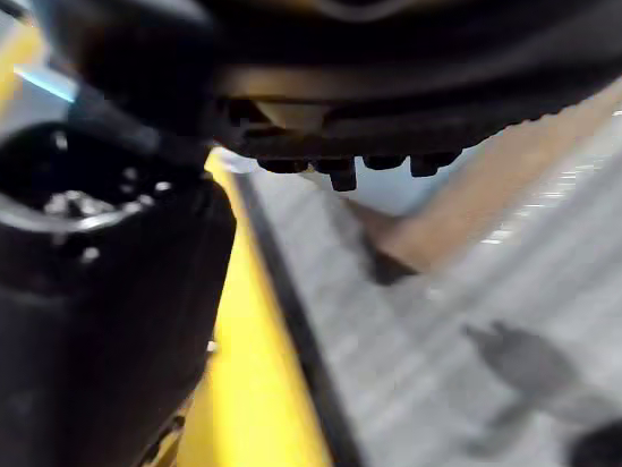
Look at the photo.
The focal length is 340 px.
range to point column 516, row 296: 61.6 cm
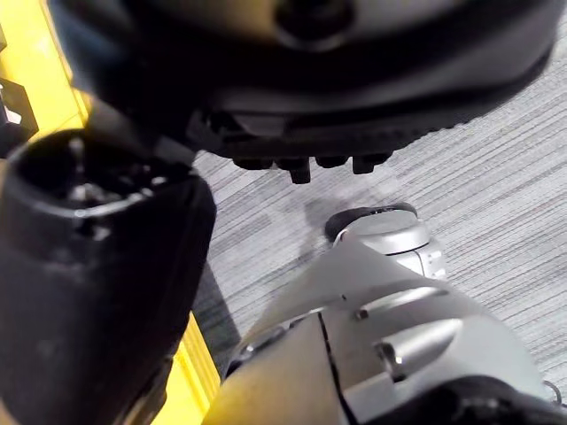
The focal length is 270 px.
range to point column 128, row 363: 4.5 cm
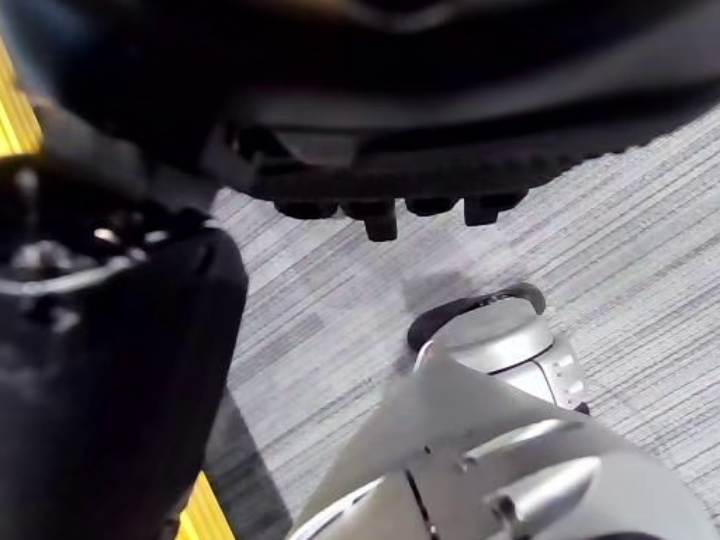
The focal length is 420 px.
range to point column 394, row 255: 64.6 cm
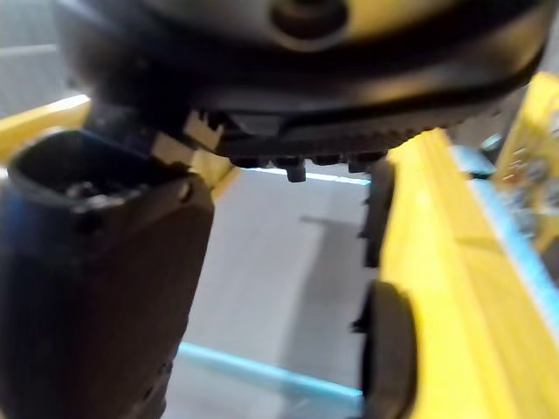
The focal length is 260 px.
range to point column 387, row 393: 20.7 cm
